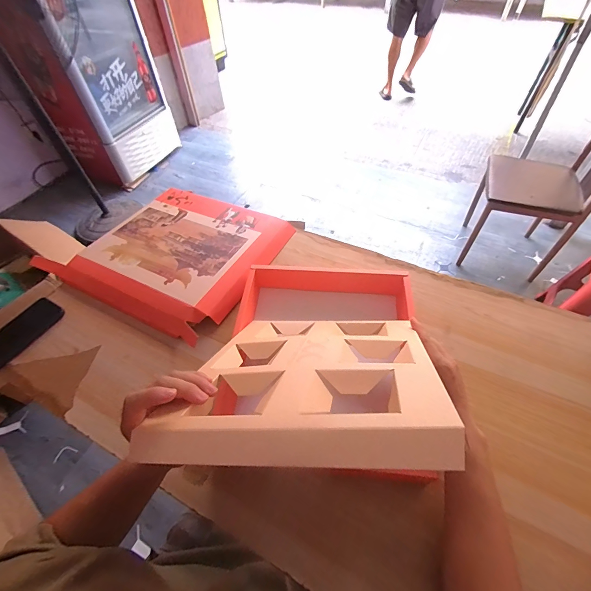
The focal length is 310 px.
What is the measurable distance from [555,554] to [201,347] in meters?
0.64

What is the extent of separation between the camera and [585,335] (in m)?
0.58

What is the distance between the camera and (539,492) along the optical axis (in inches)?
18.63

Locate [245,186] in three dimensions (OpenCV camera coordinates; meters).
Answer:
(-0.372, -0.816, 2.328)

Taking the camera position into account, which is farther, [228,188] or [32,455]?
[228,188]

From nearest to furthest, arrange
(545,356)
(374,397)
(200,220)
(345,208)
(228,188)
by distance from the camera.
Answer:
(374,397)
(545,356)
(200,220)
(345,208)
(228,188)

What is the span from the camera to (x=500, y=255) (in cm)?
179.0

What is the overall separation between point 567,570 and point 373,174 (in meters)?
2.32

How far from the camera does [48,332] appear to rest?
2.162 ft

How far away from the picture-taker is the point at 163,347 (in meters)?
0.63

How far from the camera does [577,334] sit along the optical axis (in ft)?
1.92

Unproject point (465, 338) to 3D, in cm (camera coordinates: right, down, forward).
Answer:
(32.6, 8.1, 60.6)

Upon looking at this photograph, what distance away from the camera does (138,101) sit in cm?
215.5

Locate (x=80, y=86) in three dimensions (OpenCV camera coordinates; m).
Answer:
(-1.158, -1.130, 1.683)

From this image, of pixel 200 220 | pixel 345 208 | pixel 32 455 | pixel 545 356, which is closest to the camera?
pixel 545 356

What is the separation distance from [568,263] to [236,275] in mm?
1968

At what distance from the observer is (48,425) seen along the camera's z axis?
1296 millimetres

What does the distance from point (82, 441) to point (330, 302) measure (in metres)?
1.23

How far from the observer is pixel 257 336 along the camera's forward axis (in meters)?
0.53

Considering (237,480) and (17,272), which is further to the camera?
(17,272)

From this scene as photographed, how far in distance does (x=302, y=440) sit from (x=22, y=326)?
74.9 cm

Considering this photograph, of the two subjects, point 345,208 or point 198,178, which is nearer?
point 345,208

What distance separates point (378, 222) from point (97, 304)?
170.7 cm
